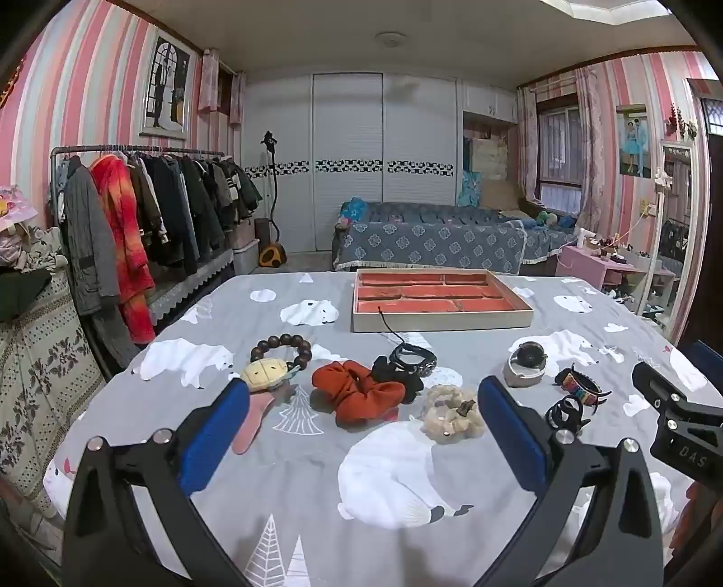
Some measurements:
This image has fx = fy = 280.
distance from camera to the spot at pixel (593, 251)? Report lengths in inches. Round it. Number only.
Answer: 60
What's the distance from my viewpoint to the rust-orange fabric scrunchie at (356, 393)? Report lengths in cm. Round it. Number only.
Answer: 28
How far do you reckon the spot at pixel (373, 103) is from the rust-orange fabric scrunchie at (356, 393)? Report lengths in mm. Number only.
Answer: 3826
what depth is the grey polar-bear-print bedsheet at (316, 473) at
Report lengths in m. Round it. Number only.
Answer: 0.22
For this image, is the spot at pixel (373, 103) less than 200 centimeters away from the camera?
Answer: nope
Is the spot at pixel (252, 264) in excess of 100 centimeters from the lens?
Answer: yep
